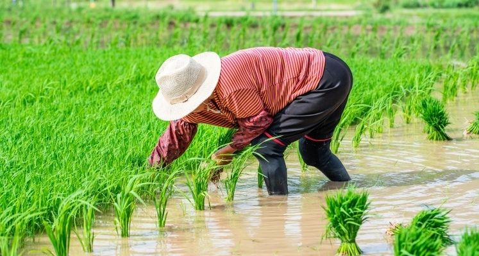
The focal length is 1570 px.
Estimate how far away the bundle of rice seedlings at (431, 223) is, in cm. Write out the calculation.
Opposite edges: (410, 223), (449, 223)
Physical span ≈ 16.7 cm
Apparent span = 449 - 410 = 39 px
Depth = focal length · physical span / apparent span = 1570 · 16.7 / 39 = 672.3 cm
